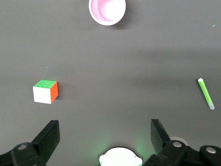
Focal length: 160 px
Prompt: How much further along its pointing direction must the tool tip go to reach the level of the little colored cube at [45, 91]?
A. 0.189 metres
B. 0.370 metres
C. 0.096 metres
Response: B

Prompt: Find the left/right offset of the little colored cube at [45, 91] relative to the tips of the gripper.
A. 0.232 metres right
B. 0.232 metres left
Response: B

